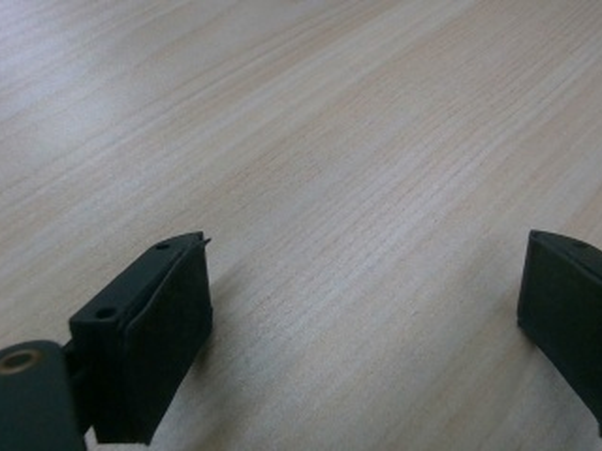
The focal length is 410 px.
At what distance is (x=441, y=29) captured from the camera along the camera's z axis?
0.158 metres

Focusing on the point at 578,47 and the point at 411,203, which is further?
the point at 578,47

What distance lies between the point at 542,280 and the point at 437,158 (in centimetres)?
5.9

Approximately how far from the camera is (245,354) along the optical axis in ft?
0.335

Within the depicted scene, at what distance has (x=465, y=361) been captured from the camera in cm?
9.7

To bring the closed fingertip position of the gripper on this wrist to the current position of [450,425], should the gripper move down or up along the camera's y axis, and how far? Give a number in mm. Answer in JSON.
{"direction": "down", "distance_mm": 39}

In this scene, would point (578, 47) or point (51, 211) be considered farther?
point (578, 47)

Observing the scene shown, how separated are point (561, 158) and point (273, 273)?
0.324 ft

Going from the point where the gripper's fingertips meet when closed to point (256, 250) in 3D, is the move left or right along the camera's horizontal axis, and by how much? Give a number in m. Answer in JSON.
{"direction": "left", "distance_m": 0.031}

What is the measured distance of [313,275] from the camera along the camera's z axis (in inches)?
4.37

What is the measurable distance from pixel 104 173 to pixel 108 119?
23 millimetres

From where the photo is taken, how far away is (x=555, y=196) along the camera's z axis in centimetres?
11.8

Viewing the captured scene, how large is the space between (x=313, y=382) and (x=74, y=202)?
88mm

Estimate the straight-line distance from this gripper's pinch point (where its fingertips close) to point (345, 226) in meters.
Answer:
0.011

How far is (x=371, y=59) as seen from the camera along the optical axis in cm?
15.1

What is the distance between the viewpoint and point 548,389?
0.093 meters

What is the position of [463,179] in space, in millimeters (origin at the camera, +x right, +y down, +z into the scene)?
(51, -14, 123)

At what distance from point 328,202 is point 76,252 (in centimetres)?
7.2

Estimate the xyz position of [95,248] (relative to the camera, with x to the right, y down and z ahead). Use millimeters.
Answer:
(-57, 7, 119)

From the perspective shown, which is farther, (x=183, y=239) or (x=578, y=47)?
(x=578, y=47)

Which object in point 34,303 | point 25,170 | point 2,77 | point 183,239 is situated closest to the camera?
point 183,239

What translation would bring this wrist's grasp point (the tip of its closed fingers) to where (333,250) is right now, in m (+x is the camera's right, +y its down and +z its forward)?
(-0.009, 0.000, 0.002)

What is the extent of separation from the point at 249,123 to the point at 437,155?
2.48 inches

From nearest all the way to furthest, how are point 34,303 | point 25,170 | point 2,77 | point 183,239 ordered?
point 183,239, point 34,303, point 25,170, point 2,77

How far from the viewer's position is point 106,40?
0.163 m

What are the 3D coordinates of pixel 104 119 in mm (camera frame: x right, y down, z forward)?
(-66, -36, 143)

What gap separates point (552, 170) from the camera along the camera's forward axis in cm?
12.3
